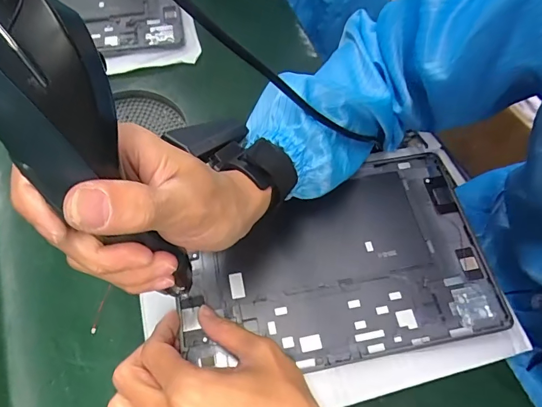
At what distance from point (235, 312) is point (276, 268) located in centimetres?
4.9

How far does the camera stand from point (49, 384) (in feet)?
0.964

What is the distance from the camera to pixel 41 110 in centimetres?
13.3

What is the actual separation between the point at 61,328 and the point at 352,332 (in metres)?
0.222

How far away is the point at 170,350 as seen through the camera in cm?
25.9

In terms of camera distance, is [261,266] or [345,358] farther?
[261,266]

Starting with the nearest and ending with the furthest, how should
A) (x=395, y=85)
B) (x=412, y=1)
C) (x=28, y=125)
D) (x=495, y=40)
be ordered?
(x=28, y=125) → (x=495, y=40) → (x=412, y=1) → (x=395, y=85)

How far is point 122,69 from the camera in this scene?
0.432 metres

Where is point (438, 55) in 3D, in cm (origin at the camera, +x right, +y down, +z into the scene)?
(11.8, -10.5, 28.9)

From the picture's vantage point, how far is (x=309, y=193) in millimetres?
317

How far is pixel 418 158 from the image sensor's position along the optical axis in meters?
0.388

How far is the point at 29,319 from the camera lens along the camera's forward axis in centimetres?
30.9

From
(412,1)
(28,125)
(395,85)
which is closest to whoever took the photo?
(28,125)

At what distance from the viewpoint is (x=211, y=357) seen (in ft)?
0.995

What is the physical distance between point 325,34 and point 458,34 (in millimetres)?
492

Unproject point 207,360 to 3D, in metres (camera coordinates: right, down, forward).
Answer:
(-0.047, 0.116, 0.303)

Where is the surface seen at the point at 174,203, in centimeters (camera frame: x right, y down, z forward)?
(-4.3, 0.0, 18.4)

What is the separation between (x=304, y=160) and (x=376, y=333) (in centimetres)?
14.6

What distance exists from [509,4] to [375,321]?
231 millimetres

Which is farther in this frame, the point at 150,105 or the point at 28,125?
the point at 150,105

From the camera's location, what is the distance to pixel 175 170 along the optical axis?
20.5cm

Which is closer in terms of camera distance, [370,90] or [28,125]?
[28,125]

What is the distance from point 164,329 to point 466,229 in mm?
263
